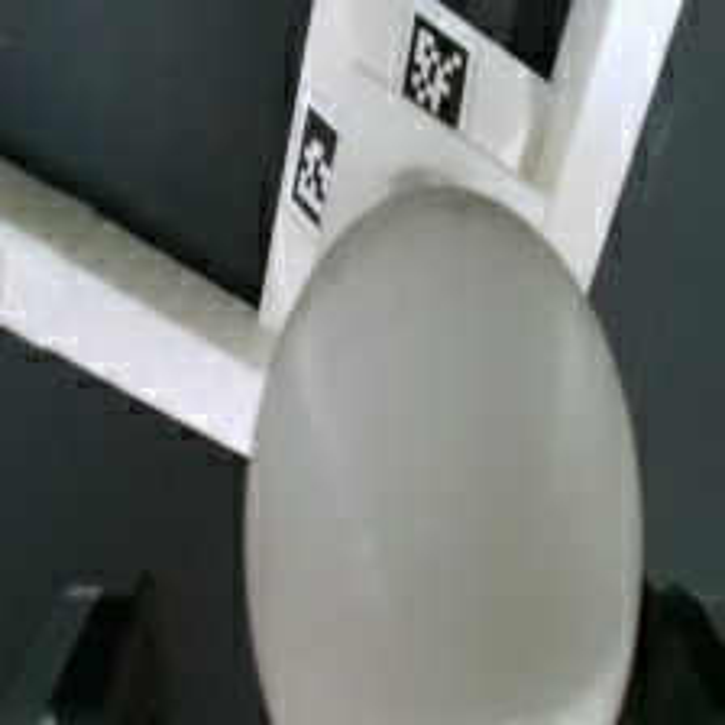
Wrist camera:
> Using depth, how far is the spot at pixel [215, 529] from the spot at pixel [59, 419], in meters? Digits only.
0.068
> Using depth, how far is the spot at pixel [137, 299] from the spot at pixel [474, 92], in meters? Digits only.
0.121
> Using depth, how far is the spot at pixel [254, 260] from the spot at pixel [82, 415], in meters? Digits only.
0.083
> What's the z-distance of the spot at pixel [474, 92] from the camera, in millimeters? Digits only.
174
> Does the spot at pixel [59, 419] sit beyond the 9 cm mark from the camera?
Yes.
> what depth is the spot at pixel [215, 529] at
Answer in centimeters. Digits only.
22.8
